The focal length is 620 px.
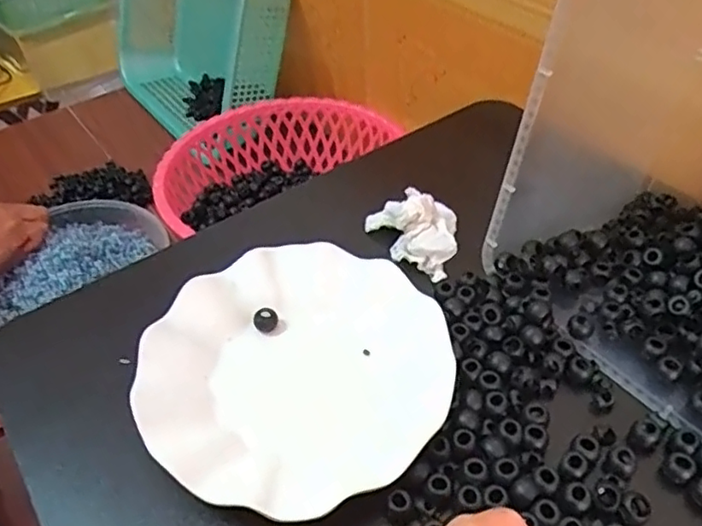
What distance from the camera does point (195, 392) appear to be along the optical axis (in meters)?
0.37

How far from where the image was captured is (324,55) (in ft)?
2.79

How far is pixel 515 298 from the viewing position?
403mm

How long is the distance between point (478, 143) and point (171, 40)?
0.68 metres

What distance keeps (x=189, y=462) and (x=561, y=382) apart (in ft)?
0.71

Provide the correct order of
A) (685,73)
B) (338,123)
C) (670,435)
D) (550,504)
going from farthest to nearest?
(338,123) → (685,73) → (670,435) → (550,504)

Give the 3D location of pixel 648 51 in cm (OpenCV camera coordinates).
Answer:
(18.2, -12.9, 37.9)

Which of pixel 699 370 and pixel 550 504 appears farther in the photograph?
pixel 699 370

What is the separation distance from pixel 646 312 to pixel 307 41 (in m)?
0.63

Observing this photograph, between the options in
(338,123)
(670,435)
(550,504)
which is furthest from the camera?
(338,123)

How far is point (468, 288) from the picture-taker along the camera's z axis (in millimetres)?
416

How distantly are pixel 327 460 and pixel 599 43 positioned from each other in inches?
11.11

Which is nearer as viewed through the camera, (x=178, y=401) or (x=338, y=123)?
(x=178, y=401)

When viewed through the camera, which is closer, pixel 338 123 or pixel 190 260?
pixel 190 260

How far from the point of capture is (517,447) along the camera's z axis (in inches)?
13.24

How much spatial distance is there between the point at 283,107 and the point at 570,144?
516 mm

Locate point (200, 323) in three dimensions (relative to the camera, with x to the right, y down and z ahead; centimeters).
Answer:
(-9.8, 3.9, 40.5)

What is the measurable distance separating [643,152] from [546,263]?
11.1 cm

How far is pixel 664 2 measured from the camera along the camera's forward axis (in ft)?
1.19

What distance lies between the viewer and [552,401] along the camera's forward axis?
369mm

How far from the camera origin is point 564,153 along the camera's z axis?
39.2 centimetres

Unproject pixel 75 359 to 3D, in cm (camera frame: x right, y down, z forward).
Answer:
(-18.2, 6.3, 41.0)

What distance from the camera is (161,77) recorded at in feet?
3.68
